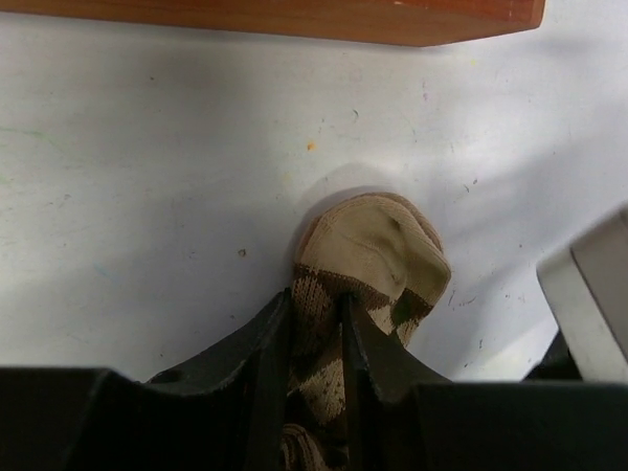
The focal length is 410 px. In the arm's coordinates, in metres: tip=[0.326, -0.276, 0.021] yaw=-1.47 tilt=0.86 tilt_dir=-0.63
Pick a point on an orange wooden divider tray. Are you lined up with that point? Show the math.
Orange wooden divider tray: pixel (420, 23)
Where the gripper would land if lowered straight down: (317, 302)
Error right in the picture ≈ 0.015 m
Error up in the picture ≈ 0.089 m
Picture right, in the arm's axes = (cos(yaw), sin(yaw)) = (cos(-1.47), sin(-1.47)) = (0.101, -0.995)
Picture up, in the arm's axes = (-sin(yaw), cos(yaw)) = (0.995, 0.101)
Move = error right × picture right + error up × picture up = 0.015 × (0.101, -0.995) + 0.089 × (0.995, 0.101) = (0.090, -0.006) m
New position = tip + move = (0.326, -0.276) + (0.090, -0.006) = (0.416, -0.282) m
Distance to move = √(0.090² + (-0.006)²) = 0.090 m
Lined up (within 0.02 m)? 0.090 ≥ 0.02, so no
